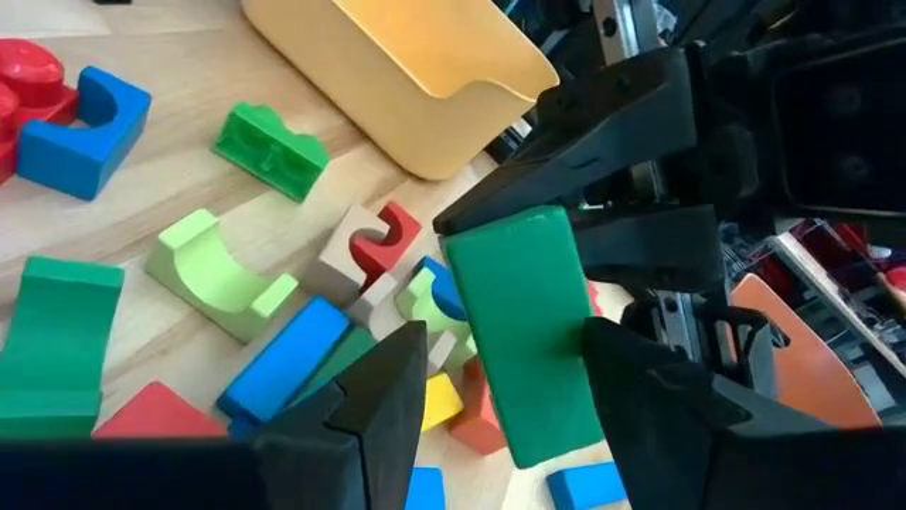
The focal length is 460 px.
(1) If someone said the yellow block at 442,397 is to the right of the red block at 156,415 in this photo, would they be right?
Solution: Yes
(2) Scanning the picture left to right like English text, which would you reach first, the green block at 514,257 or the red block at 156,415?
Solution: The red block
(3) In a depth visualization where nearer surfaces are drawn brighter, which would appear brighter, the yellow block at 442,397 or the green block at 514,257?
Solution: The green block
